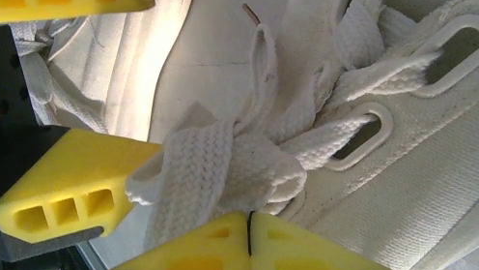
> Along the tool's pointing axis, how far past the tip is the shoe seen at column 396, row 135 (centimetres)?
1.7 centimetres
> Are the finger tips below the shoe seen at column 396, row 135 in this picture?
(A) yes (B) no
A
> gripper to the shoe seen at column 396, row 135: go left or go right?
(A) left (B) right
B
